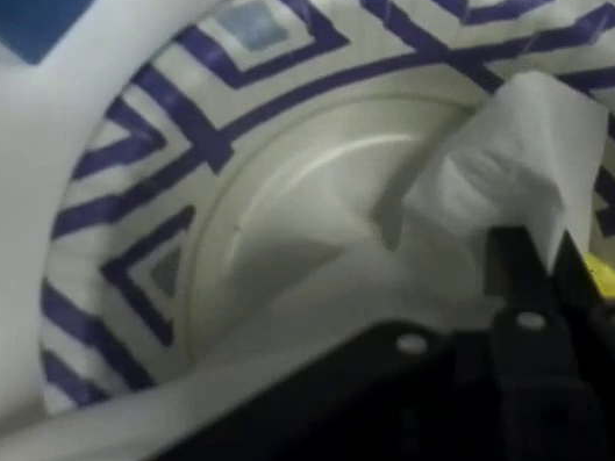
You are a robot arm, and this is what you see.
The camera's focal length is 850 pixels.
**Question:** So which is further, point (142, 186) or point (601, 434)?
(A) point (601, 434)
(B) point (142, 186)
**Answer:** (B) point (142, 186)

**Question:** So which is further, point (109, 9) or the white crumpled tissue at (498, 168)?
(A) the white crumpled tissue at (498, 168)
(B) point (109, 9)
**Answer:** (B) point (109, 9)

**Question:** What's the depth of point (399, 20) in this frame?
(A) 35.8 cm
(B) 19.1 cm
**Answer:** (B) 19.1 cm

**Question:** Let me check the distance from the white crumpled tissue at (498, 168) to point (142, 186).
(A) 7.8 cm
(B) 13.4 cm
**Answer:** (A) 7.8 cm

**Question:** How far is point (133, 201) from me, looking through this camera?
(A) 39.6 cm
(B) 19.2 cm
**Answer:** (B) 19.2 cm

